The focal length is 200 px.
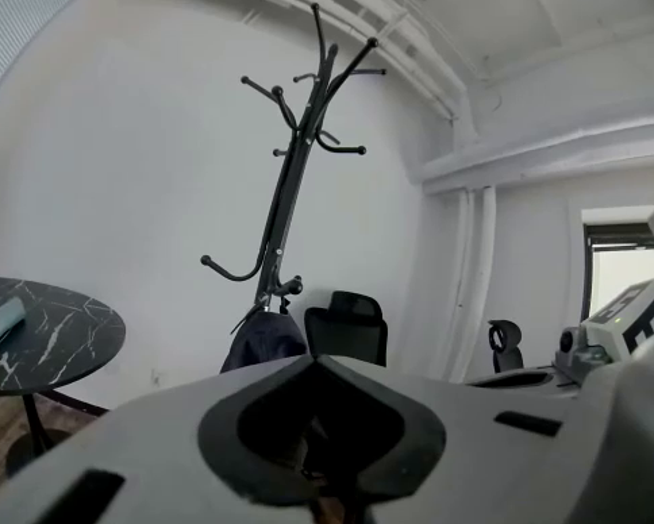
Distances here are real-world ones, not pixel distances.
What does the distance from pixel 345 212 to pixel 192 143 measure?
0.92 metres

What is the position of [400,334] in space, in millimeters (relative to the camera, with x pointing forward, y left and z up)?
(1516, -578, -565)

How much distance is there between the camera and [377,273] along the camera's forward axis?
1.36 meters

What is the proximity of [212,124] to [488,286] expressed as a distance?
189.9 centimetres

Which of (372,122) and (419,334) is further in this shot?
(419,334)

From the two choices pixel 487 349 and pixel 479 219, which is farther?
pixel 479 219

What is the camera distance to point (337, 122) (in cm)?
116.1

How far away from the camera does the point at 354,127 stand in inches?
48.36

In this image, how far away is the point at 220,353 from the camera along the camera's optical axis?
900mm

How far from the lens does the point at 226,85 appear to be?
831 mm

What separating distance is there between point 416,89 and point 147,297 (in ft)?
7.86

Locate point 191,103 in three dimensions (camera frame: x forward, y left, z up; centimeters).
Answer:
(75.4, 68.8, 82.2)

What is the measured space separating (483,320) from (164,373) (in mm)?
1865

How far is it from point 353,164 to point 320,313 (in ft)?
3.11

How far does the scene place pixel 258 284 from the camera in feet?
1.25

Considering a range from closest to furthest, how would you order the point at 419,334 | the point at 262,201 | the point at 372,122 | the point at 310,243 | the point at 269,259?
the point at 269,259 → the point at 262,201 → the point at 310,243 → the point at 372,122 → the point at 419,334

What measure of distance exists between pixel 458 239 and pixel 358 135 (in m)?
1.02

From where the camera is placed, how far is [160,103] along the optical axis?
67.1 cm

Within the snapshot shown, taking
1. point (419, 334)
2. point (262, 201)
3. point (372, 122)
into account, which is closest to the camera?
point (262, 201)

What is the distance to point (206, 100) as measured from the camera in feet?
2.59

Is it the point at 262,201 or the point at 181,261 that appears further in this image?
the point at 262,201

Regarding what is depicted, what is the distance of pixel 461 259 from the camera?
1329 mm

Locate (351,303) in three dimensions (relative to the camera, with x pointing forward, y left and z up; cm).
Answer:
(110.6, -13.8, -22.6)
